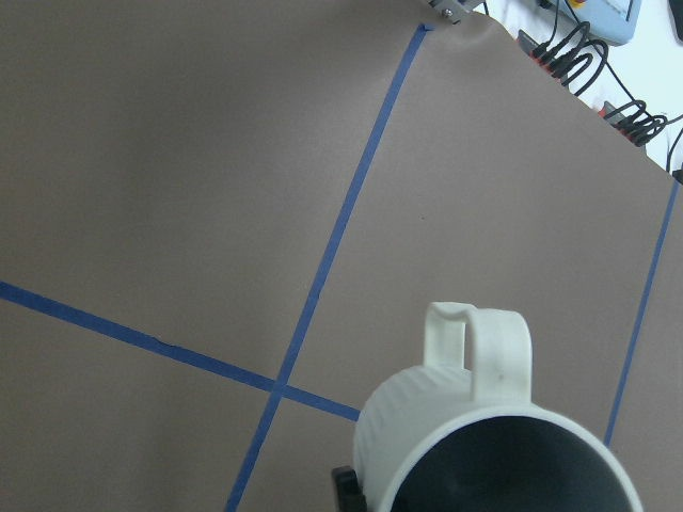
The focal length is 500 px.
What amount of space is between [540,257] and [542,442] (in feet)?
1.17

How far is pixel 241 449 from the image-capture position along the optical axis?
0.38 m

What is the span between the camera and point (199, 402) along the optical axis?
1.210ft

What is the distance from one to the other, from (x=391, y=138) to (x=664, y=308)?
42.5 cm

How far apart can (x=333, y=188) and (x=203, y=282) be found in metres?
0.13

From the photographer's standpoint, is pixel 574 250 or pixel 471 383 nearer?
pixel 471 383

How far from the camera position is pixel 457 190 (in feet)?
1.56

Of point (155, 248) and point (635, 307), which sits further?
point (635, 307)

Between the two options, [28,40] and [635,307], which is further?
[635,307]

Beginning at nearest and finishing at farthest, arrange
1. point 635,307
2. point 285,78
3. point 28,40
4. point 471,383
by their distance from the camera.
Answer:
point 471,383, point 28,40, point 285,78, point 635,307

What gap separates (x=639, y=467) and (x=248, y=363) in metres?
0.50

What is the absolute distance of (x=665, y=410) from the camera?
0.61 metres

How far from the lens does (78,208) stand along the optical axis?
0.34 metres

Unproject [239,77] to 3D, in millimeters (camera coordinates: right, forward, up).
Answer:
(-80, 388, 142)

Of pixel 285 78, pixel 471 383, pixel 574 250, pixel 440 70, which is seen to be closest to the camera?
pixel 471 383

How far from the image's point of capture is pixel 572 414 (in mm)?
537

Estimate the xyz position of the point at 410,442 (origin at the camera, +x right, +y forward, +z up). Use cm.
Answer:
(2.2, 16.0, -5.9)

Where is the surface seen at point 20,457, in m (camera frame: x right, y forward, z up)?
(-0.208, 0.319, -0.128)

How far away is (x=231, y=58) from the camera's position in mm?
385

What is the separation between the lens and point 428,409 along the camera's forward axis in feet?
0.57

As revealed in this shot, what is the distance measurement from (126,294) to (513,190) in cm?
37.6

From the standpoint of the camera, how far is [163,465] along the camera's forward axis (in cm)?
35.7

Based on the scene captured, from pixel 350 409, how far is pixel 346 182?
0.19 meters
